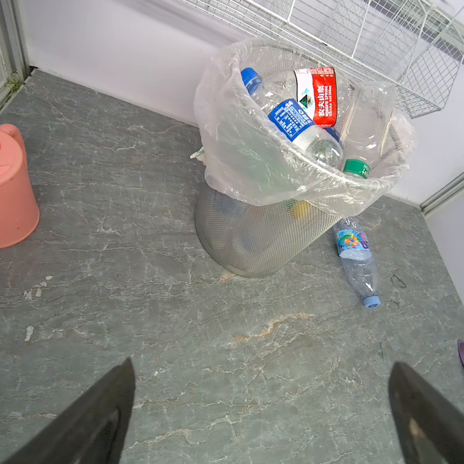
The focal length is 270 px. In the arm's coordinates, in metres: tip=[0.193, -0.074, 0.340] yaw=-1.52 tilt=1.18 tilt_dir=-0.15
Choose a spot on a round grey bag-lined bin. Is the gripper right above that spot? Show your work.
Round grey bag-lined bin: at (251, 238)
Going straight down, the gripper lands at: (136, 434)
Gap right in the image ≈ 0.098 m
Gap up in the image ≈ 0.224 m
Image right, in the arm's axes = (cos(yaw), sin(yaw)) = (cos(-1.52), sin(-1.52)) = (0.051, -0.999)
Image up, in the arm's axes = (-sin(yaw), cos(yaw)) = (0.999, 0.051)
Move = gap right × image right + gap up × image up = 0.098 × (0.051, -0.999) + 0.224 × (0.999, 0.051) = (0.229, -0.086) m
Target = tip + move = (0.193, -0.074) + (0.229, -0.086) = (0.422, -0.160) m
Distance to move = √(0.229² + (-0.086)²) = 0.245 m
Lined up (within 0.02 m)? 0.245 ≥ 0.02, so no
